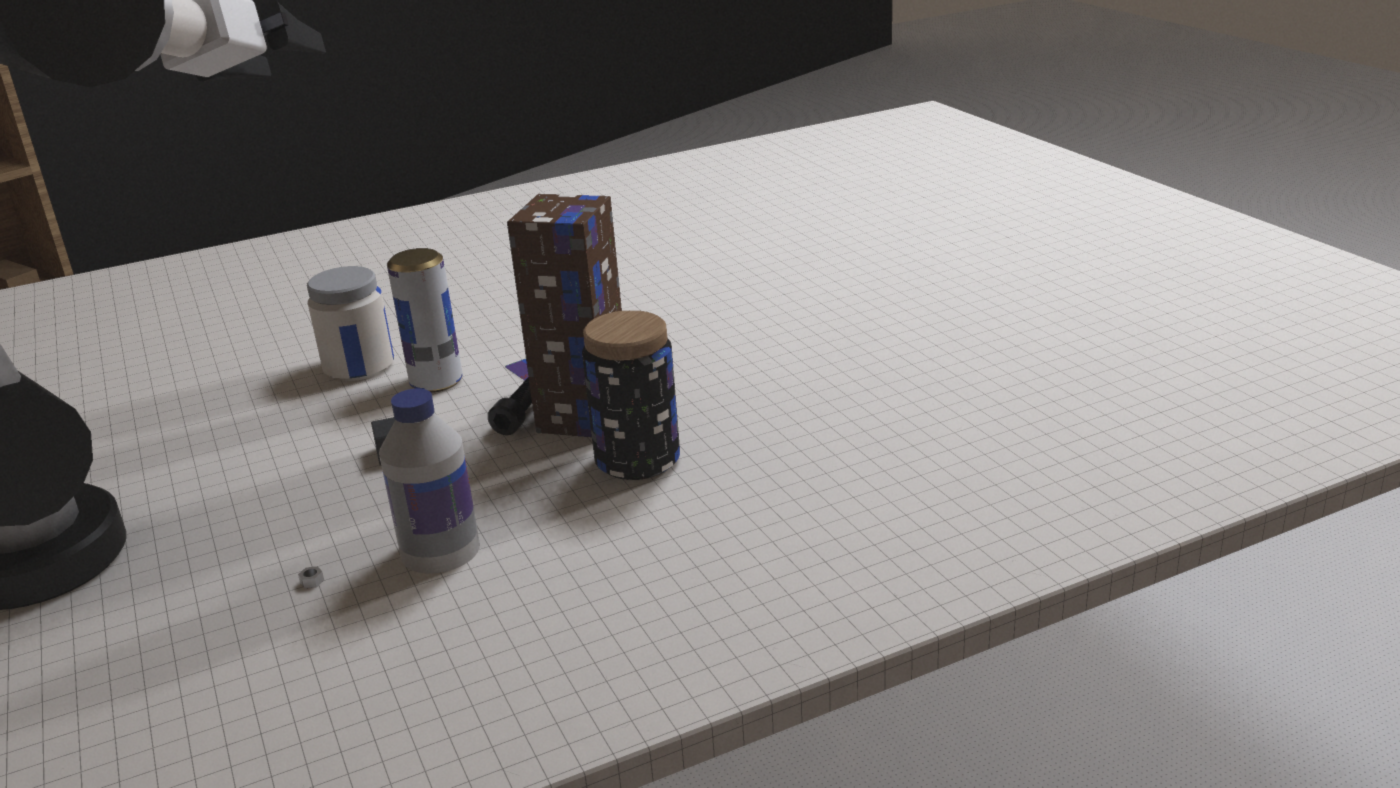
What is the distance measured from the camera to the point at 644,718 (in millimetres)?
818

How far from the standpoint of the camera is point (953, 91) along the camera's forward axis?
522.0 centimetres

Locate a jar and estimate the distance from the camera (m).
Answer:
[631,394], 1.032 m

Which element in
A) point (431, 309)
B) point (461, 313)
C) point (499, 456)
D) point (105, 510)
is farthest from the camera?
point (461, 313)

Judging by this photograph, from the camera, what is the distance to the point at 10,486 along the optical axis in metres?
0.935

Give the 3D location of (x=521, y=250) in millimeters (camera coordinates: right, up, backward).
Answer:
(-151, 121, -1074)

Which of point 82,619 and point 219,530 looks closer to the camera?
point 82,619

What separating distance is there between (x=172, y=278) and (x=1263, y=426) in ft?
4.068

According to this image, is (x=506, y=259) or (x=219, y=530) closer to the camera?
(x=219, y=530)

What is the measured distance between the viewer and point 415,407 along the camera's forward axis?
92.7 centimetres

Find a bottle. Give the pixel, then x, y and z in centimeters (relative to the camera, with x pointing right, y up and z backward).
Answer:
(428,487), at (-20.1, -6.9, -94.0)

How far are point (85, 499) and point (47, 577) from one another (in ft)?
0.296

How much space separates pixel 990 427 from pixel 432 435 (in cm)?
48.9

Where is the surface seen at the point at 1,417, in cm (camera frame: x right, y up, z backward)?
(-50.5, -1.7, -91.6)

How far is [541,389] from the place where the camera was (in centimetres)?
113.6

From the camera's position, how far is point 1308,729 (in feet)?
6.321

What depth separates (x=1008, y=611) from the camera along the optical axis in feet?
2.931

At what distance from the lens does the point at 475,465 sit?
1.116 m

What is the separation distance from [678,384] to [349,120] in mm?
3151
